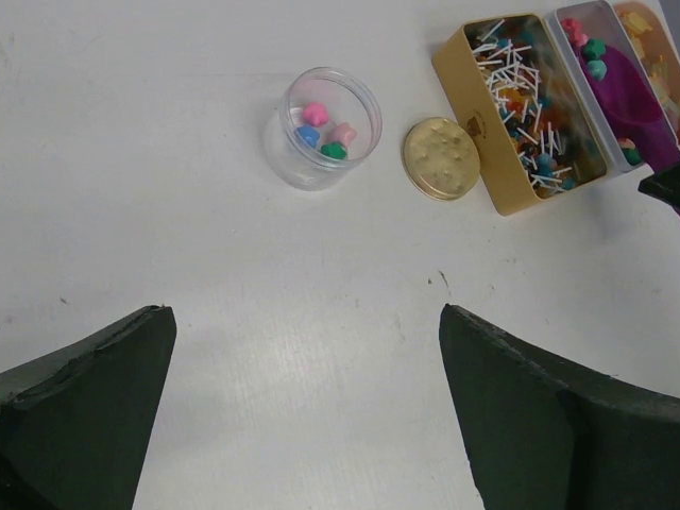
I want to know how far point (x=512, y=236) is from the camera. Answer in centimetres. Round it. 49 cm
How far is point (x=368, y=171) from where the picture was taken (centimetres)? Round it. 43 cm
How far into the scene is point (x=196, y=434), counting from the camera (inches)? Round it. 13 in
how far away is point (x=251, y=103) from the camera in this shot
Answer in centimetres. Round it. 40 cm
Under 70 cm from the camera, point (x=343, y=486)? Yep
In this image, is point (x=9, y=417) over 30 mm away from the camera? Yep
